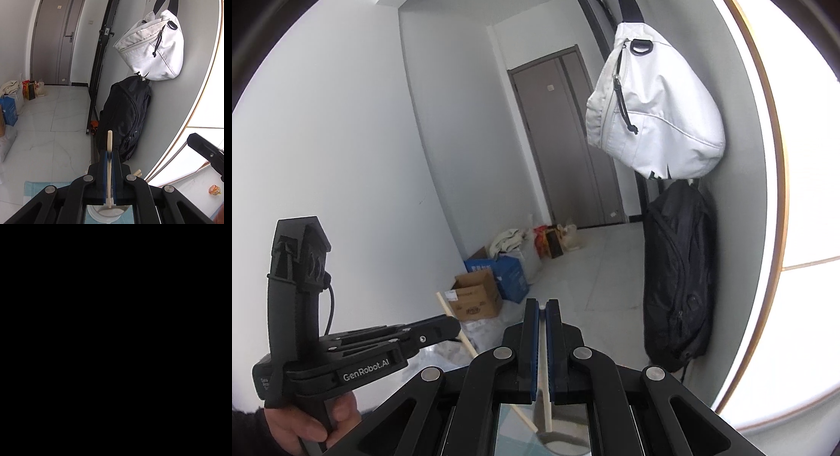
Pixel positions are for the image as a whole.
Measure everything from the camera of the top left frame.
The scene depth at the white bag at (150, 48) is 30.8 centimetres.
The scene depth at the spot at pixel (190, 57) is 31.8 centimetres.
The scene depth at the white cup at (106, 215) is 22.0 centimetres.
The scene depth at the black backpack at (124, 120) is 48.0 centimetres.
The scene depth at the spot at pixel (102, 118) is 68.6 centimetres.
